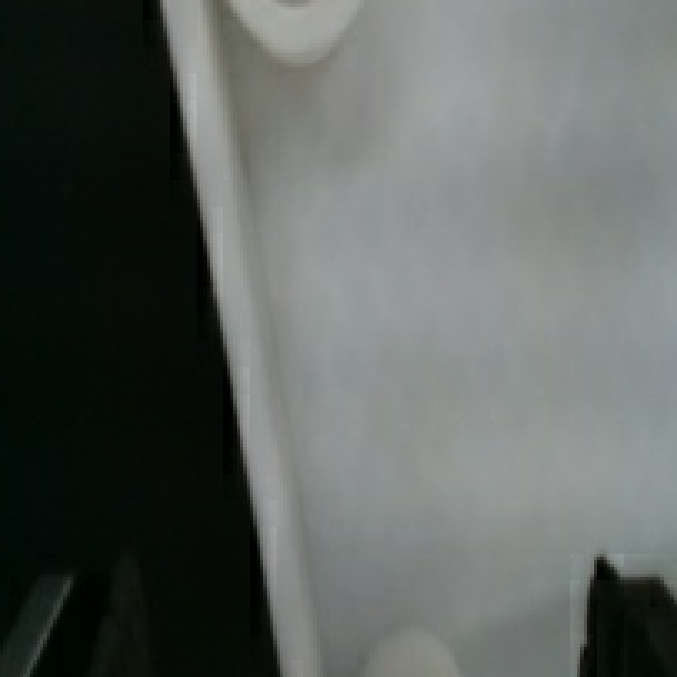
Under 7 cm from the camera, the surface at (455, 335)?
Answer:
no
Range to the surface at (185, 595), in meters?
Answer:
0.149
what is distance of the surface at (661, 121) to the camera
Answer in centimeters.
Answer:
14.0
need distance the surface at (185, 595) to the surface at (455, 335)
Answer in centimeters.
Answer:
8.6
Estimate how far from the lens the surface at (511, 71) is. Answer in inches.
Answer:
5.4
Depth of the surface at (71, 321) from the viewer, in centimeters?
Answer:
13.8
